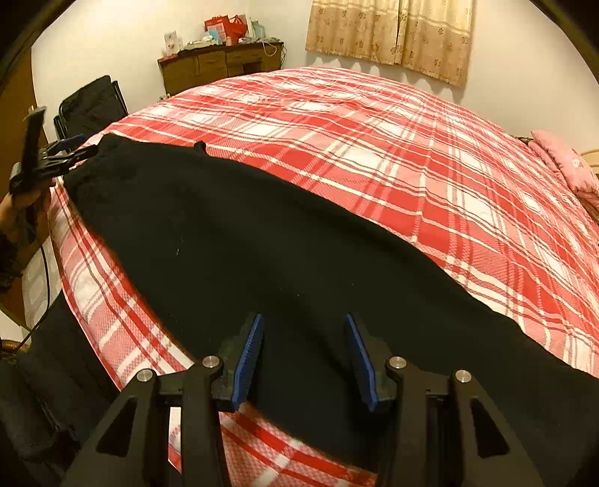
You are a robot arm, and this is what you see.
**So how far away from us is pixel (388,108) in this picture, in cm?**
About 46.6cm

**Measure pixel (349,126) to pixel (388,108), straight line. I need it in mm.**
About 238mm

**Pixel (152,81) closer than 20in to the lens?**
Nope

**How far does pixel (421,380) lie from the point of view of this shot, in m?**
About 0.065m

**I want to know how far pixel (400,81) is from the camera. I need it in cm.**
About 155.2cm

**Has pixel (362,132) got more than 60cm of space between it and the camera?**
Nope

